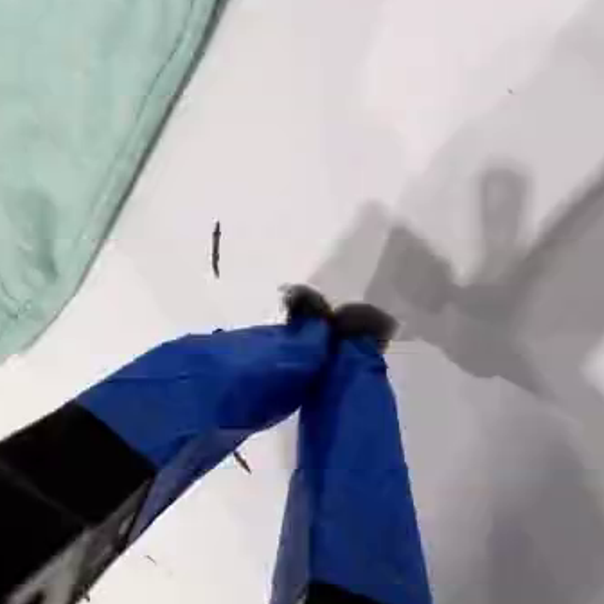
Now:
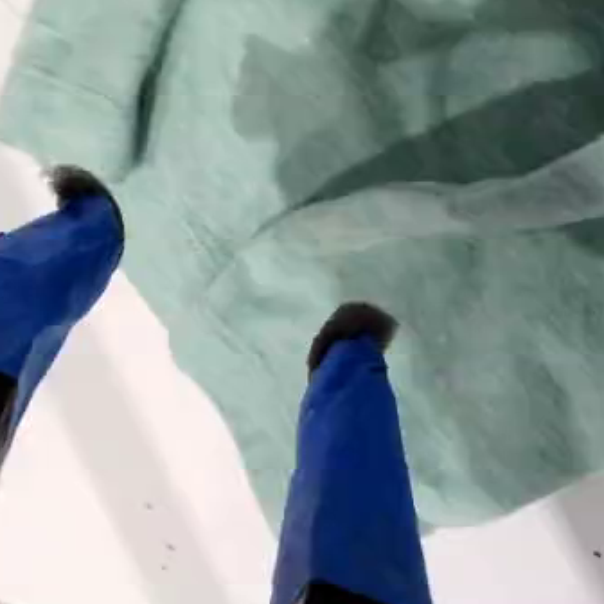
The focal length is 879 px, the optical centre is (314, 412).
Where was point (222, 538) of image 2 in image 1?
out of view
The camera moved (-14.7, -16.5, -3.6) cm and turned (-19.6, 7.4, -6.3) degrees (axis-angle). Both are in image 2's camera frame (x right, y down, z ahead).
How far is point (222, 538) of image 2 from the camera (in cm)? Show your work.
In image 1: out of view, so can't triangulate
Estimated depth ≈ 29.0 cm
